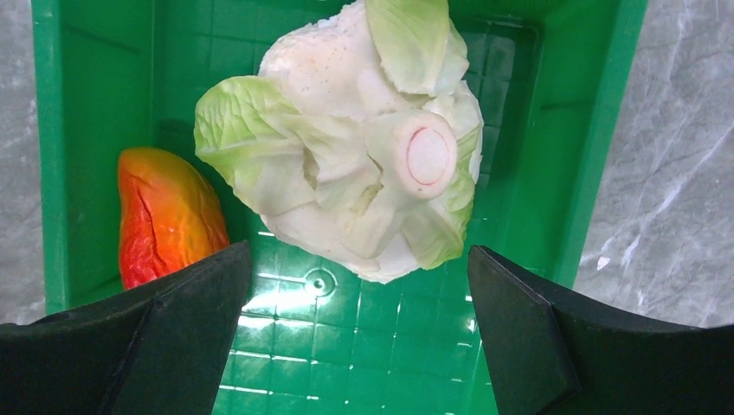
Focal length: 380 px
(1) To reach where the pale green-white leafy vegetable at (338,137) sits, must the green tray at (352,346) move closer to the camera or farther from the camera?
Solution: Closer
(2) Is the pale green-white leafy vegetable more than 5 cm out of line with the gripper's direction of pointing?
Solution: No
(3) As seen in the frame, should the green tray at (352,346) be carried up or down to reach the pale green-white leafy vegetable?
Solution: Up
